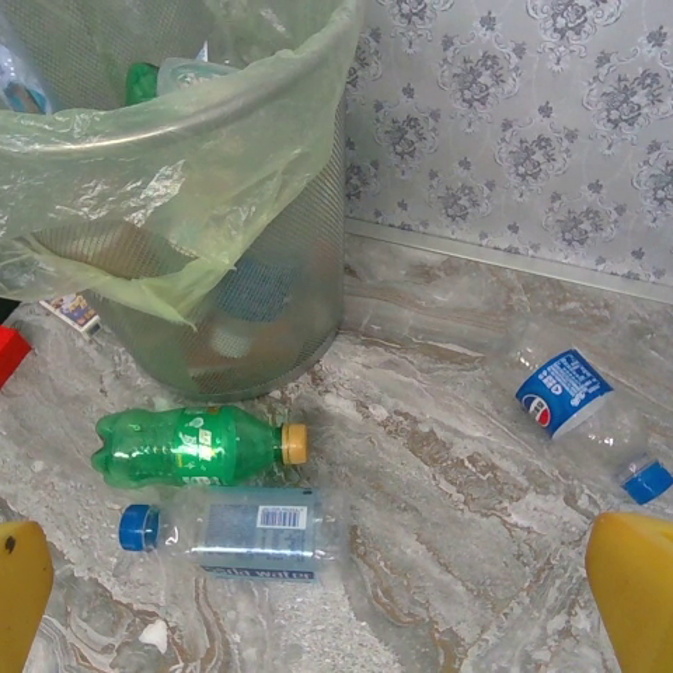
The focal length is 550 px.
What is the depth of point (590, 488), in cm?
40.9
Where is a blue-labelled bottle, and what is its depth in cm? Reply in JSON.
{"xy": [589, 419], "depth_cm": 39.0}
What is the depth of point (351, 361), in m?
0.495
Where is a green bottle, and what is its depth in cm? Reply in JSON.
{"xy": [216, 445], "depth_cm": 39.5}
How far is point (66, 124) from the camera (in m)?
0.227
